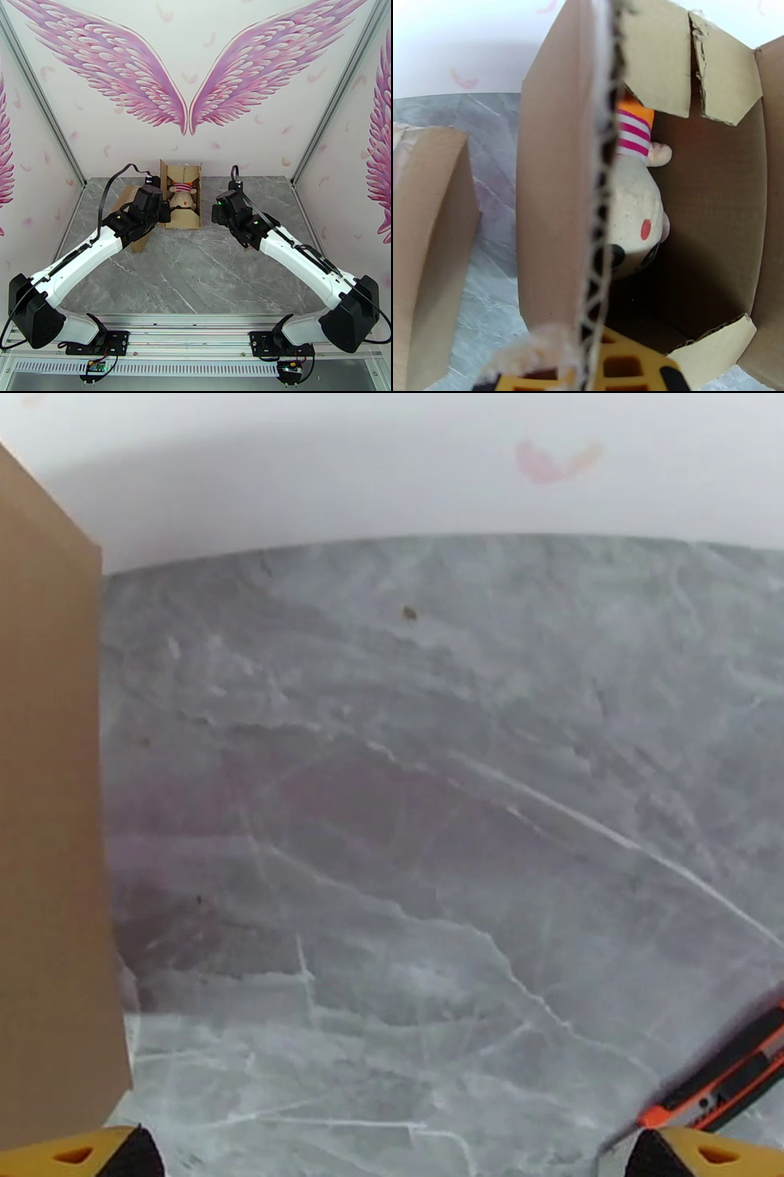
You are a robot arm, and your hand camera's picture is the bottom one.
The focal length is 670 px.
What about the orange utility knife near 735,1074, within 100 mm of the jaw tips?
No
